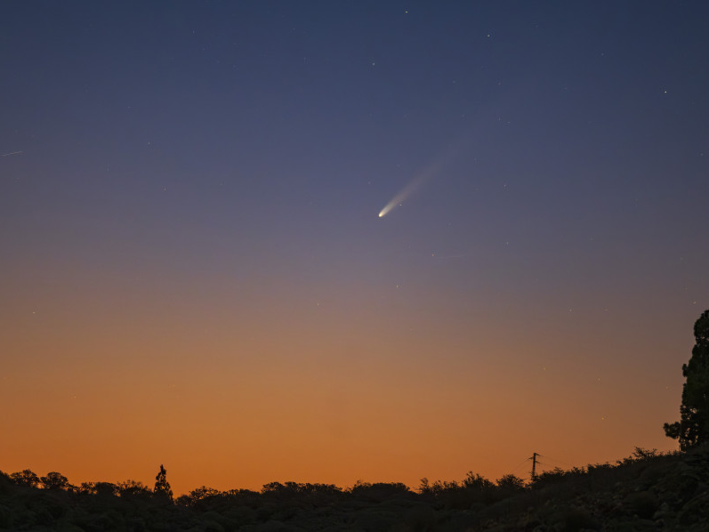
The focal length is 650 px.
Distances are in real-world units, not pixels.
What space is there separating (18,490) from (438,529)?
2008cm

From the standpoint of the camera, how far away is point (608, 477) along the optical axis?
28531 mm

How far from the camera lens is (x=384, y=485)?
4608cm

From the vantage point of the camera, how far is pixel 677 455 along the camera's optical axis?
90.0 feet

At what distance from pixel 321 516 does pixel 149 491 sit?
11.0 m

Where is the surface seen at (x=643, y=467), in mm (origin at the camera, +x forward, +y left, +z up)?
(27222, -12118, -8437)

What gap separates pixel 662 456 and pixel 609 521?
11188mm

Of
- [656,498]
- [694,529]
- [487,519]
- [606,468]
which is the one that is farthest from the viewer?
[606,468]

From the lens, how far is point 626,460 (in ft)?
105

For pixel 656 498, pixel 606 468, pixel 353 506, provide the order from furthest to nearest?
pixel 353 506 → pixel 606 468 → pixel 656 498

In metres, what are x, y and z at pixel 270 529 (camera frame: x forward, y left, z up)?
(32.77, 4.19, -13.21)

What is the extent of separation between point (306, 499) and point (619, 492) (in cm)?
2260

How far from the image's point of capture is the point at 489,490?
121 feet

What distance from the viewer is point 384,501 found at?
135 feet

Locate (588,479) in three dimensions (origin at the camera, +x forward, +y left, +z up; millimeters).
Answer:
(30346, -10922, -9935)

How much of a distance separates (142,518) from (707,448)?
25.8 meters

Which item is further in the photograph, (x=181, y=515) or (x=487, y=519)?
(x=181, y=515)

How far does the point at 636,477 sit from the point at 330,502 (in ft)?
68.3

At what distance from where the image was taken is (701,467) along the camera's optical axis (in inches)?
836

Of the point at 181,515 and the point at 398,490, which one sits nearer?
the point at 181,515

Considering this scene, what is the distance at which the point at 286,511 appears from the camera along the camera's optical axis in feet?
122

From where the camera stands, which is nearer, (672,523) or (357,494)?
(672,523)

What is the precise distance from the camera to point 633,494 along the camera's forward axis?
825 inches
